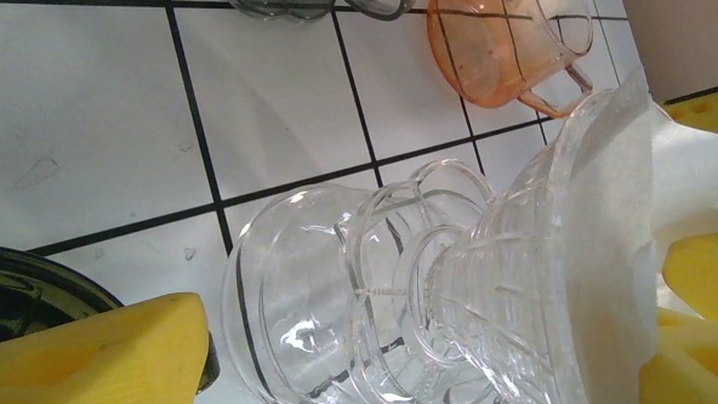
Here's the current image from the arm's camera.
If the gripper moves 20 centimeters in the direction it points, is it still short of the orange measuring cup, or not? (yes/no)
Yes.
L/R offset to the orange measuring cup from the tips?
Right 7.9 centimeters.
